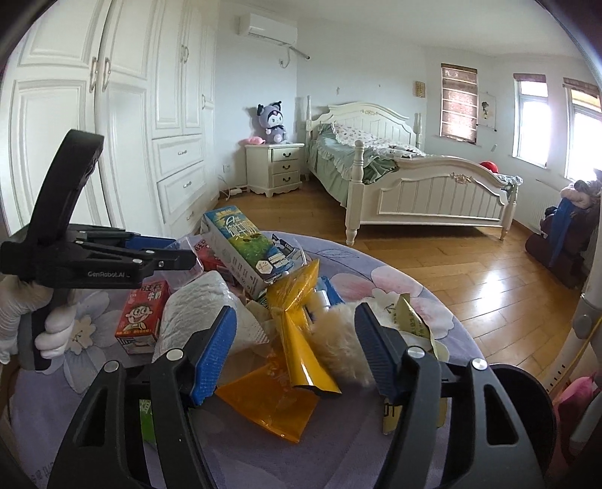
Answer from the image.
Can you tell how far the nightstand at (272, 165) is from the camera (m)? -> 2.465m
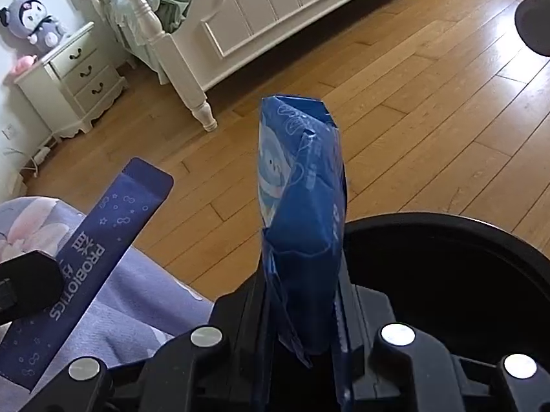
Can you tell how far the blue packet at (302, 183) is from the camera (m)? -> 0.090m
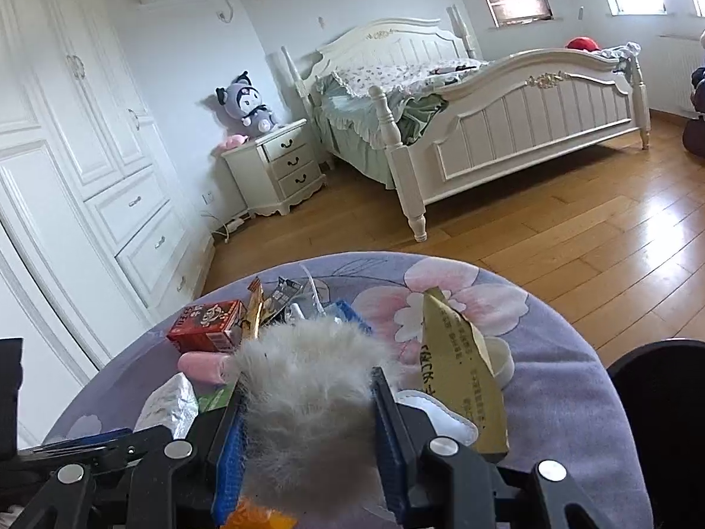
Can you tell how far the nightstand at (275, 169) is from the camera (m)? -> 2.571m
